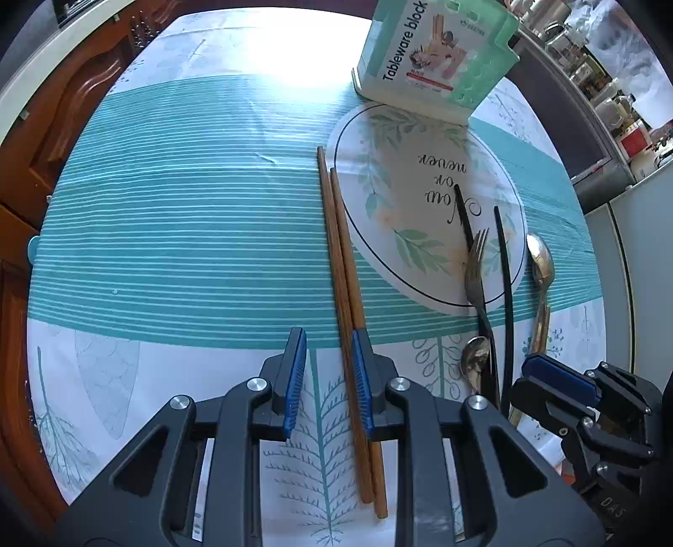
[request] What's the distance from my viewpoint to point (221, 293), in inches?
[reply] 5.2 in.
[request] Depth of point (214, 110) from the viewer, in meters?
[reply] 0.164 m.
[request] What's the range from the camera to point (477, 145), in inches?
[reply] 8.5 in.
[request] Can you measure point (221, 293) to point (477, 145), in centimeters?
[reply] 26.4 cm.
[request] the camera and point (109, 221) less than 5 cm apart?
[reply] No.
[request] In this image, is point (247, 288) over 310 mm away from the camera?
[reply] No.
